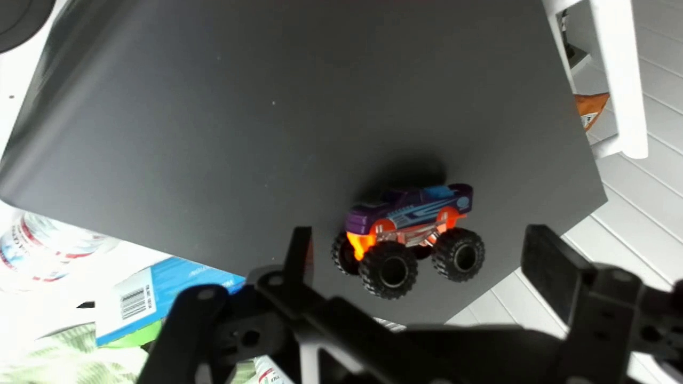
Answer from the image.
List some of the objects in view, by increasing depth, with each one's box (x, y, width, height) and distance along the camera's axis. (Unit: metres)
black round object: [359, 242, 59, 57], 0.178 m
purple toy monster truck: [332, 184, 153, 115], 0.181 m
black round object: [432, 228, 53, 54], 0.193 m
black round object: [409, 246, 23, 15], 0.209 m
black round object: [331, 231, 28, 44], 0.211 m
clear plastic bottle: [0, 212, 110, 81], 0.330 m
blue box: [96, 257, 149, 90], 0.437 m
orange bag: [574, 92, 35, 40], 0.469 m

